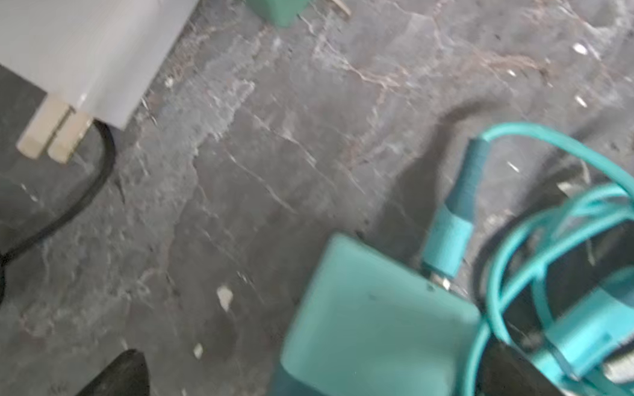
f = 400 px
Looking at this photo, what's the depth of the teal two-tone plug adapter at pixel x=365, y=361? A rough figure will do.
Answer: 11 centimeters
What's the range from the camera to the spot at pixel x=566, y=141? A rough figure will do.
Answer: 11 centimeters
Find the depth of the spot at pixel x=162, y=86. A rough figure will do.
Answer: 12 centimeters
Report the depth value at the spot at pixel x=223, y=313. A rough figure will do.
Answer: 13 centimeters
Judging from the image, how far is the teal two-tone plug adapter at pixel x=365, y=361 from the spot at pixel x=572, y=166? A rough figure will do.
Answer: 8 centimeters
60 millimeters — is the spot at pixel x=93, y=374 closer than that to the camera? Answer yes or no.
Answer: no
